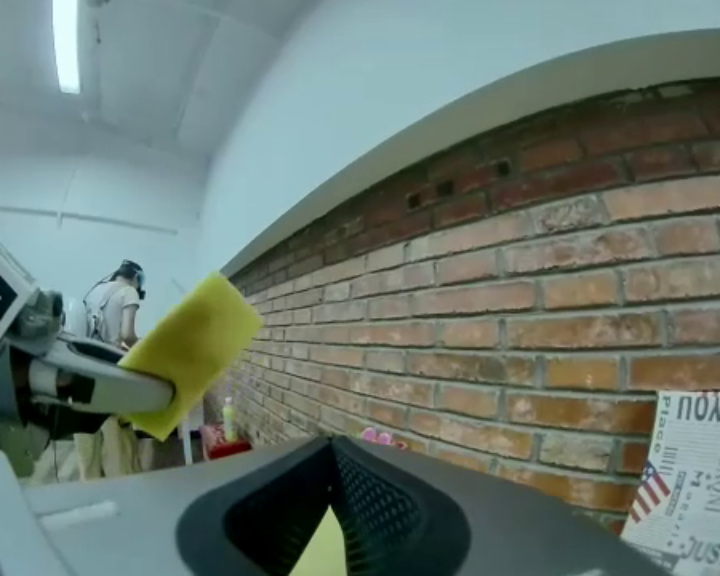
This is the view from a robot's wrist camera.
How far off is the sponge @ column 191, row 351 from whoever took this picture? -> The depth is 17 cm.
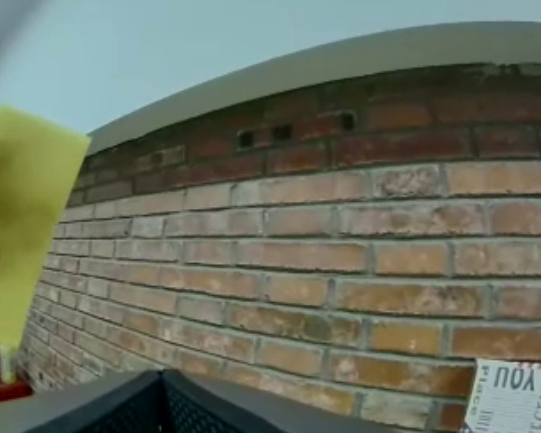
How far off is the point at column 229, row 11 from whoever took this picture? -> The depth is 45 cm.
